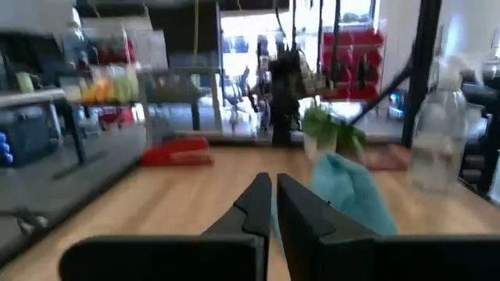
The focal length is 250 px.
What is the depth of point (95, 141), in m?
3.453
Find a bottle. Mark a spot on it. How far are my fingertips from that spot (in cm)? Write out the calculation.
Where the fingertips would meet: pixel (275, 187), depth ≈ 11.0 cm
Bottle: pixel (447, 148), depth ≈ 44.8 cm
Ahead = object depth − fingertip depth = 44.8 − 11.0 = 33.8 cm
Right of the fingertips ≈ 33.9 cm
Down from the fingertips ≈ -1.0 cm
Straight-line distance = √(ahead² + right² + down²) = √(33.8² + 33.9² + (-1.0)²) = 47.9 cm
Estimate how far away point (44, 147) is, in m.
3.333
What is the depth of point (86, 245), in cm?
3.5
